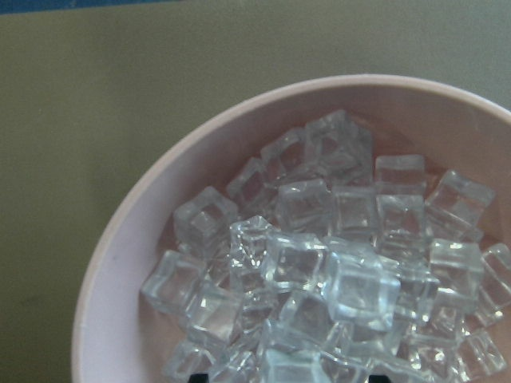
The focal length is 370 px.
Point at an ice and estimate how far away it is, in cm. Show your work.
Pixel: (171, 287)
Opposite edges: (157, 309), (190, 255)
Size in pixels = √((190 - 157)² + (309 - 255)²) = 63 px
Actual size ≈ 2.9 cm
Depth = focal length × actual size / size in pixels = 370 × 2.9 / 63 = 17.0 cm
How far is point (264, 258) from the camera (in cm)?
16.6
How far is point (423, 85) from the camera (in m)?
0.12
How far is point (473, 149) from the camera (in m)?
0.15
